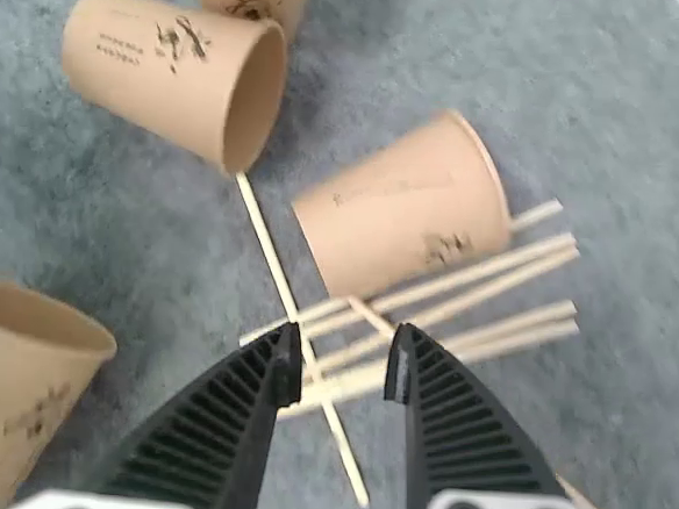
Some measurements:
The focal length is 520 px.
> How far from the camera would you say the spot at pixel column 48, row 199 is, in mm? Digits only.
273
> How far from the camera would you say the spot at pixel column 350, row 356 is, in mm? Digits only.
273
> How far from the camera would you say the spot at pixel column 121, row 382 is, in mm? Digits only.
262
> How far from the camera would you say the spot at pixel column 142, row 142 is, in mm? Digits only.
284
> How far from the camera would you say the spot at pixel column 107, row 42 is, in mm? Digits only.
228
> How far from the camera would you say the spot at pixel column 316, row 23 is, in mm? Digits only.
307
